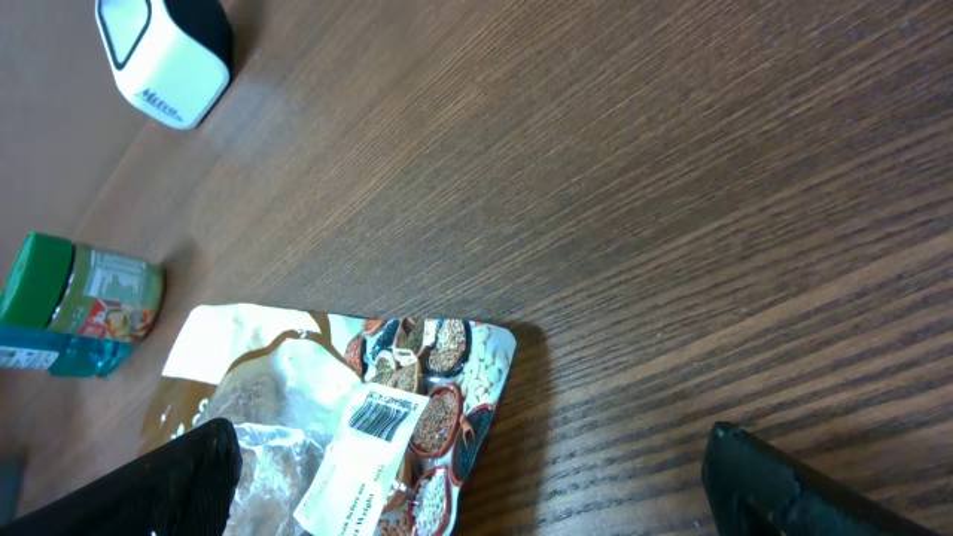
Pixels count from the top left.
<question>Aligning with the white label at (343,503). Lateral correction? Vertical correction? I need it in meters. Use signs: + is right and up.</question>
<answer>-0.039, -0.053</answer>
<question>How far forward, along the gripper's axis, is the small bottle at (84,291) from the tips of the jaws? I need it in meters.</question>
<answer>0.217</answer>
<question>Need the left-right offset of the small bottle at (84,291) wrt the fingertips. I need it in meters. Count right as positive.</question>
<answer>-0.267</answer>
<question>How far forward until the jaws are level with the white label at (343,503)? I need it in meters.</question>
<answer>0.029</answer>
